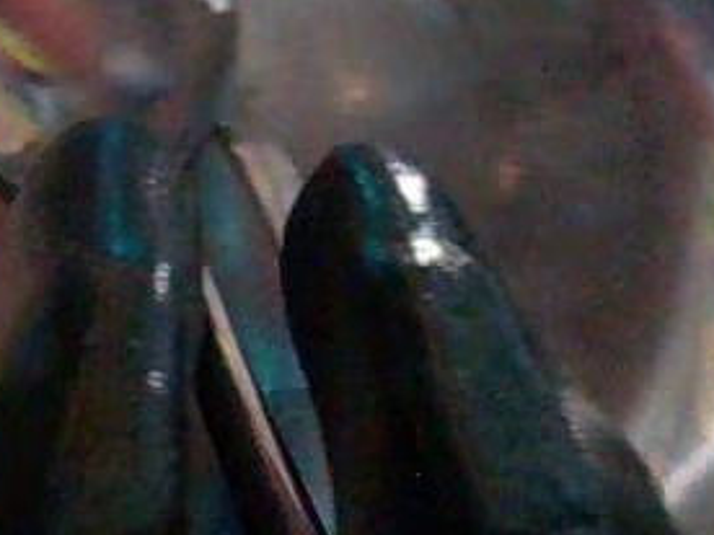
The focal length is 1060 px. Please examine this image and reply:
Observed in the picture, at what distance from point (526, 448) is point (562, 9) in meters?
0.123

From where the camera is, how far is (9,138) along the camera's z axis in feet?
0.429

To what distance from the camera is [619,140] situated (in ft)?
0.552

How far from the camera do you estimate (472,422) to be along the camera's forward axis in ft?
0.221

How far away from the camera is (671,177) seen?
16.9cm

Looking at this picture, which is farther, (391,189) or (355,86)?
(355,86)

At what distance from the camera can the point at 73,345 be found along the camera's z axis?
66mm

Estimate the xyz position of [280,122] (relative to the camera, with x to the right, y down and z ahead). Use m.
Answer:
(-0.011, -0.020, 0.147)

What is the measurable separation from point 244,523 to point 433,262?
0.097 ft

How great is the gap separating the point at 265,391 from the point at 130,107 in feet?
0.163

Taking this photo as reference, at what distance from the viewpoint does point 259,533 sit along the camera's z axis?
3.51 inches

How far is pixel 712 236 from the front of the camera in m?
0.165

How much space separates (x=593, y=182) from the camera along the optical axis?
0.164 m

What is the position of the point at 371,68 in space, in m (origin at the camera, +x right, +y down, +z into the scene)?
(0.002, -0.030, 0.159)

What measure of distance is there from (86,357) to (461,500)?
0.079 feet

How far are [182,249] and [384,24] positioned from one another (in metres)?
0.093

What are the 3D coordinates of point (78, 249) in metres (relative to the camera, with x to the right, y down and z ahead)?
(-0.021, -0.001, 0.075)

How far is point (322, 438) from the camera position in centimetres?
8.7

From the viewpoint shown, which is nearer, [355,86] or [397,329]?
[397,329]

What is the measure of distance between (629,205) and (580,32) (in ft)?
0.102
